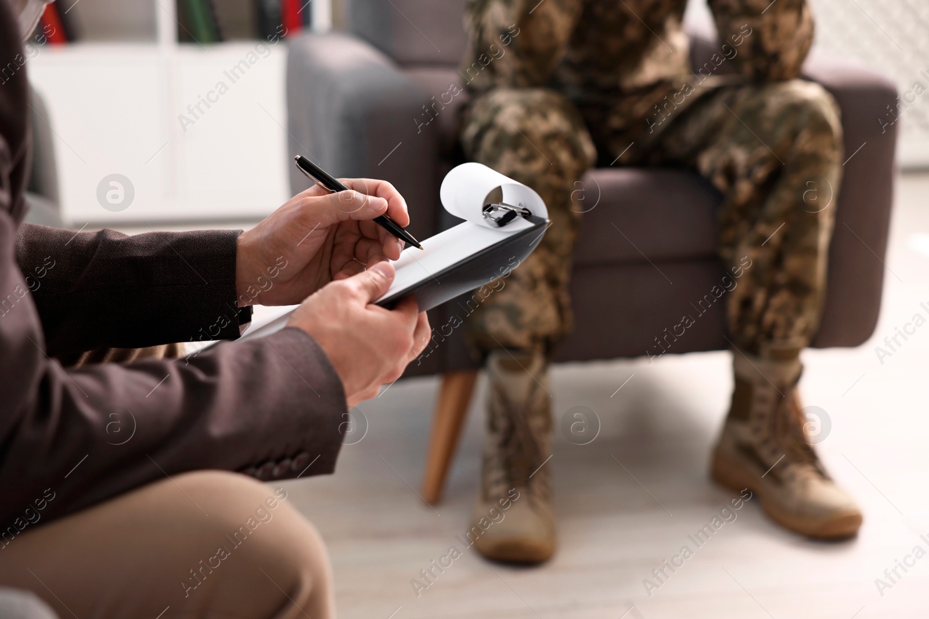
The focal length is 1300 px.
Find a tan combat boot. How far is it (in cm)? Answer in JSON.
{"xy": [517, 463], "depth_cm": 158.5}
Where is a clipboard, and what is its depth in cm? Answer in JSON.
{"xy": [457, 243], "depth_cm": 103.7}
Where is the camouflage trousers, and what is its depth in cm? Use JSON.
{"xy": [705, 141], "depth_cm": 167.8}
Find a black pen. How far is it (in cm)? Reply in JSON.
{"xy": [339, 187], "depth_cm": 110.6}
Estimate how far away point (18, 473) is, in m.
0.839
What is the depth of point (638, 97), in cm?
177.0
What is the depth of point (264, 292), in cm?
114.6
